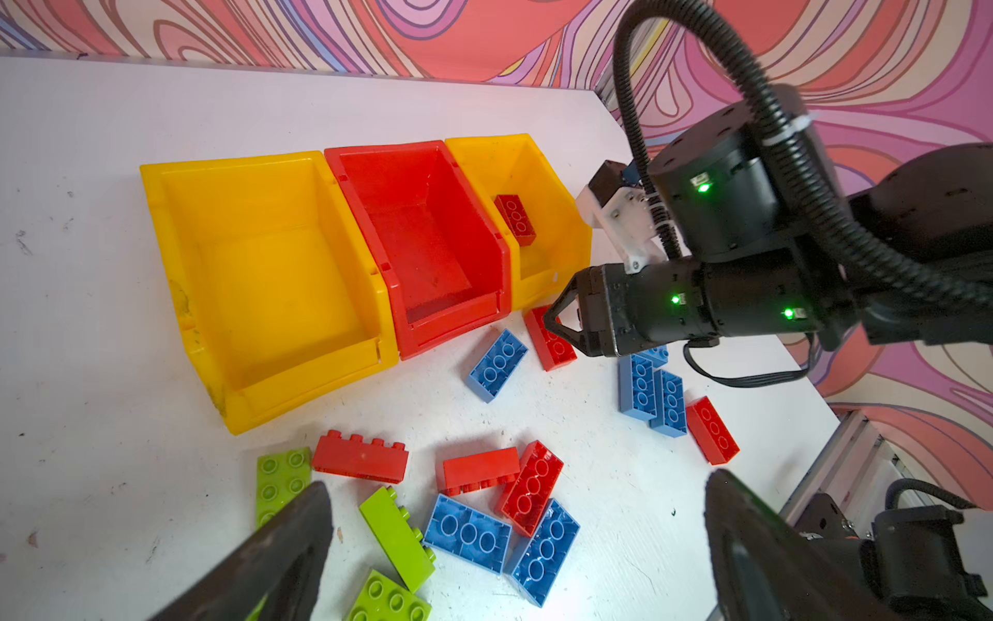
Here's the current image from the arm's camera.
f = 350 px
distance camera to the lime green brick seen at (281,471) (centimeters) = 24.1
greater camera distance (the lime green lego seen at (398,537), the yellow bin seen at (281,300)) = yellow bin
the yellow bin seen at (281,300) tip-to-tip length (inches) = 7.2
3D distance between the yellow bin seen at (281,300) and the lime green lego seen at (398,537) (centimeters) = 20.9
